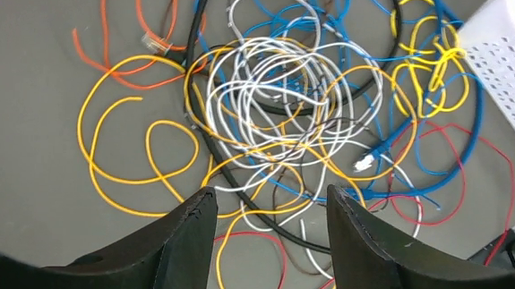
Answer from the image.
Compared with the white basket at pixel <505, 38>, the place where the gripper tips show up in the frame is lower.
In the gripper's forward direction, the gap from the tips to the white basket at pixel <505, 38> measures 8.5 inches.
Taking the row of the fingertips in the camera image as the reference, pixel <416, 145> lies above it.
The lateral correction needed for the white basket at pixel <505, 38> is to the right.
